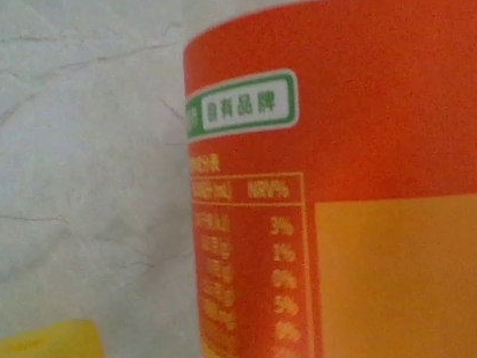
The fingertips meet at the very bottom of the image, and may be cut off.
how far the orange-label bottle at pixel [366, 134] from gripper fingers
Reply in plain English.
Distance from the claw tips to the orange-label bottle at pixel [366, 134] is estimated at 0.057 meters.
